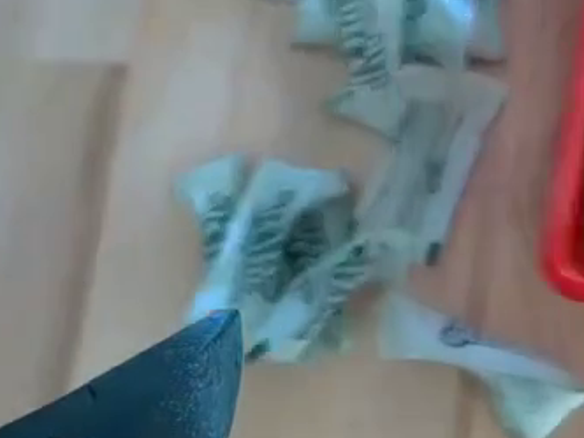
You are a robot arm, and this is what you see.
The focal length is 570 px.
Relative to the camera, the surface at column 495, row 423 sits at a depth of 15.6 centimetres.
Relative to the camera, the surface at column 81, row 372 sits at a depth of 20.0 centimetres.
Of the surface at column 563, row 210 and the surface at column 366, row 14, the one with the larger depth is the surface at column 366, row 14.
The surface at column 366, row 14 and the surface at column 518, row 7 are 5.0 centimetres apart.
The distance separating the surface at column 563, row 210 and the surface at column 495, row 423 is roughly 7.2 centimetres.
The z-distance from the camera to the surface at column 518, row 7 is 17.6 centimetres.
